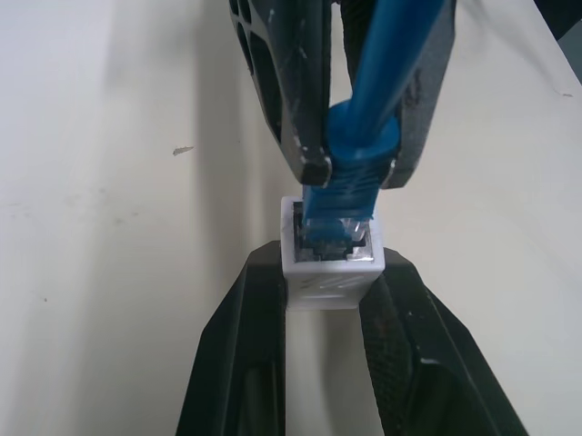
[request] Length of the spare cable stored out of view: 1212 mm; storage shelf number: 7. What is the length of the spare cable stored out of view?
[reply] 1212 mm
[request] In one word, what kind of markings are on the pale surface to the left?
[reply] Specks
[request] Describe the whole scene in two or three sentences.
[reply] Two dark gripper fingers reach up from the bottom of the view around a small white block-like part over a pale surface. A blue piece with black parts beside it comes down from the top and meets the white part. The pale surface is mostly bare, with a few small marks or specks.
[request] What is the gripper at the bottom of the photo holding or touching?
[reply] It is holding a small white block-like part between its two dark fingers.
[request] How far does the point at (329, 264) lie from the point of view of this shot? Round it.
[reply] 0.07 m
